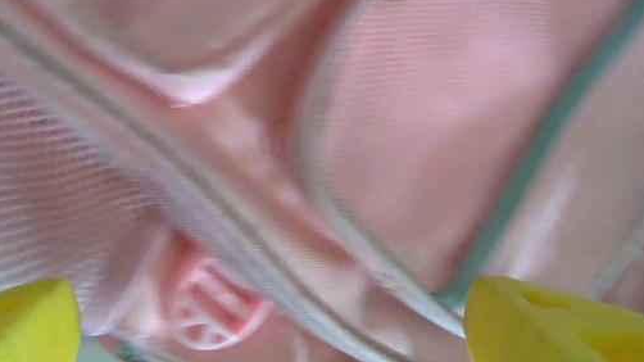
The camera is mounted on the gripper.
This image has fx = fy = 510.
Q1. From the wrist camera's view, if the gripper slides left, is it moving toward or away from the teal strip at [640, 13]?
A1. away from

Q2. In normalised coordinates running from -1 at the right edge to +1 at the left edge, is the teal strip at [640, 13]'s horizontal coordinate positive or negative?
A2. negative

